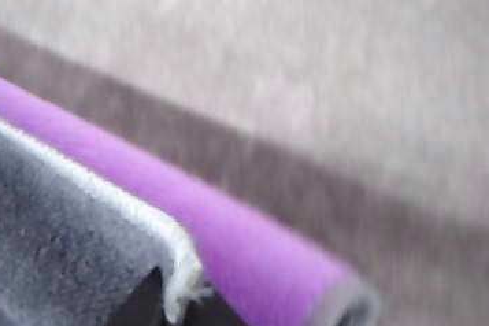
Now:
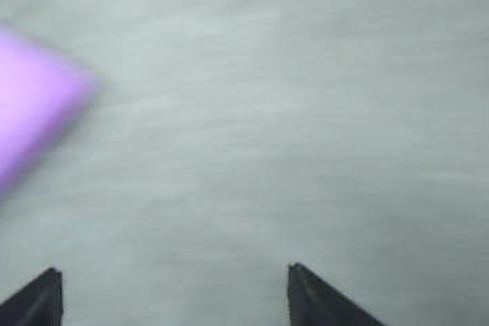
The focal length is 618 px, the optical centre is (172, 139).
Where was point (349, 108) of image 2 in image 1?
[428, 100]
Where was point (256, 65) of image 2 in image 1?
[265, 36]
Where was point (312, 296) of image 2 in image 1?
on the gripper
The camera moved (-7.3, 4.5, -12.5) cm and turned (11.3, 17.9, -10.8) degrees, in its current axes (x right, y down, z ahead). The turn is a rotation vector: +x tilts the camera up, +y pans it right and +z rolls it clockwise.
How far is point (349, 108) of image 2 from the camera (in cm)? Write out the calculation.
In image 1: (428, 100)
Lens distortion: small
Corrected for the turn = (428, 100) rotated by (-11.3, -17.9, 10.8) degrees = (215, 249)
Parallax in y = 249 − 108 = 141 px
Pixels from centre = 249 − 139 = 110 px
Depth = (focal length × move down − pixels from centre × move ahead) / parallax = (618 × 4.5 − 110 × (-12.5)) / 141 = (2781 − (-1375)) / 141 = 4156 / 141 = 29.5 cm
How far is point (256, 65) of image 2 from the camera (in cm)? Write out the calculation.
In image 1: (265, 36)
Lens distortion: small
Corrected for the turn = (265, 36) rotated by (-11.3, -17.9, 10.8) degrees = (77, 160)
Parallax in x = 77 − 256 = -179 px
Pixels from centre = 77 − 172 = -95 px
Depth = (focal length × move right − pixels from centre × move ahead) / parallax = (618 × (-7.3) − (-95) × (-12.5)) / (-179) = (-4511.4 − 1187.5) / (-179) = -5698.9 / (-179) = 31.8 cm
